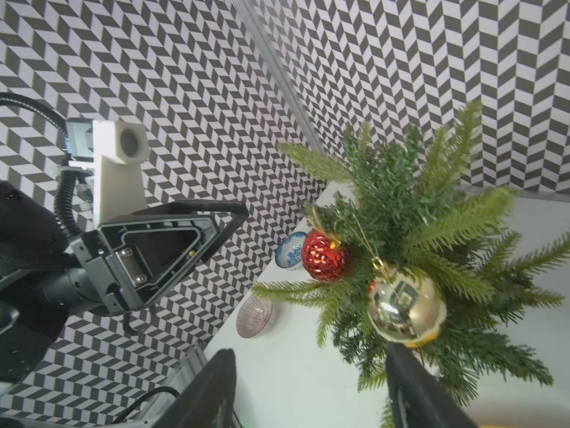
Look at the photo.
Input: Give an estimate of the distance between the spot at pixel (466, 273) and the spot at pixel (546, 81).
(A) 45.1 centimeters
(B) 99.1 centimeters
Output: A
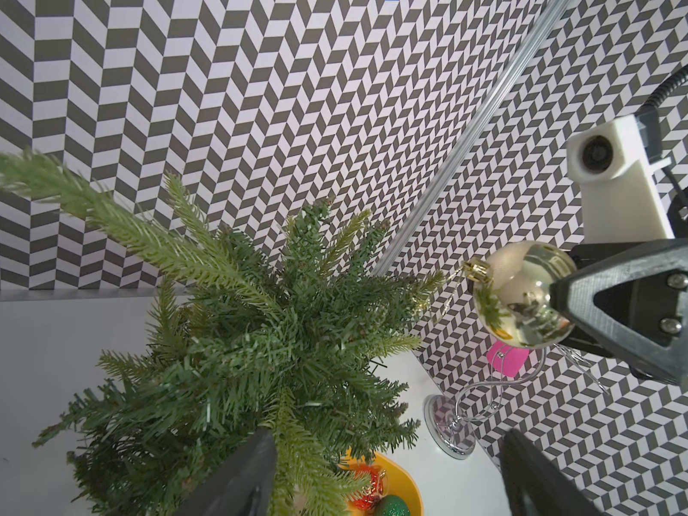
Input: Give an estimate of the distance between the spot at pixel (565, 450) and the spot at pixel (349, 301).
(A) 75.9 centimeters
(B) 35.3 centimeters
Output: A
